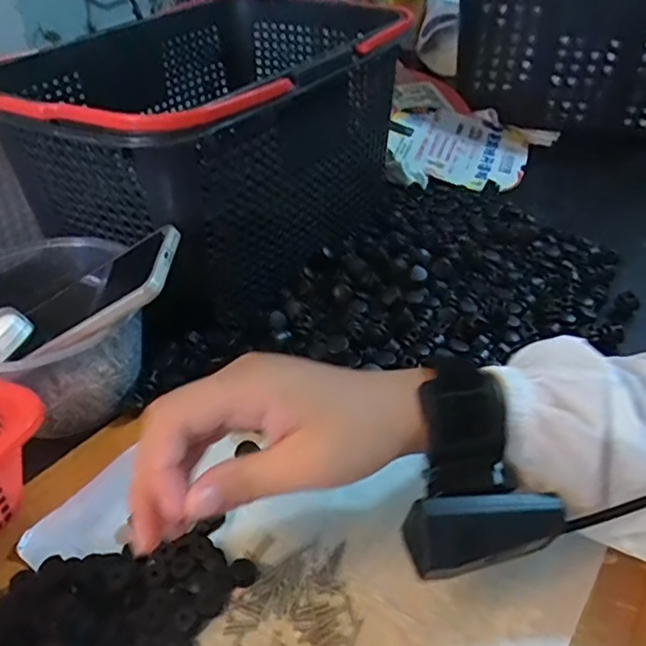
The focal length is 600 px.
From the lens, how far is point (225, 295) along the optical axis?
0.467 meters

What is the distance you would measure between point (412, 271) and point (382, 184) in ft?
0.609

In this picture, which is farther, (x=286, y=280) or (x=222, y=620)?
(x=286, y=280)

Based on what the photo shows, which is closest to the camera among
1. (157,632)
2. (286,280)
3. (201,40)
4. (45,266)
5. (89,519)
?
(157,632)

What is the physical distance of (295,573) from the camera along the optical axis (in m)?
0.322

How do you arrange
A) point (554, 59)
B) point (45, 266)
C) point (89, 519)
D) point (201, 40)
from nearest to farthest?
point (89, 519), point (45, 266), point (201, 40), point (554, 59)

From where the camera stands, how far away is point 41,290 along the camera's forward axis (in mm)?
436

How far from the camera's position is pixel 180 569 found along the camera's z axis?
31.9 cm

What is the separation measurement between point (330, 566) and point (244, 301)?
224 millimetres

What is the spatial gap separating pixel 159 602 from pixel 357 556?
107mm

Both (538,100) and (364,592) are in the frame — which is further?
(538,100)

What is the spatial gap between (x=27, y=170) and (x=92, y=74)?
124mm

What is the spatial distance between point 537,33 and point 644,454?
591 mm

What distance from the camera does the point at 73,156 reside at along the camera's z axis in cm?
40.4

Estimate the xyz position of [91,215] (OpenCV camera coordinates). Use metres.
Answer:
(-0.172, -0.080, 0.441)

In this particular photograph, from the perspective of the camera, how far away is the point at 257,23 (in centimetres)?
63.3

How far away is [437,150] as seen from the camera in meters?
0.711

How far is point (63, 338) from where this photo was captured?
35.2 centimetres

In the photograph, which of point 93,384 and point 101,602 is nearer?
point 101,602

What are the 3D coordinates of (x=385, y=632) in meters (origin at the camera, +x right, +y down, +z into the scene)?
(0.031, 0.154, 0.298)

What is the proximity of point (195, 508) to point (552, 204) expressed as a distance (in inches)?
22.15

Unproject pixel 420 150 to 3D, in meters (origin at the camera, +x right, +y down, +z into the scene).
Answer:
(0.114, -0.202, 0.707)

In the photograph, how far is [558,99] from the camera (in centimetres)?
75.2
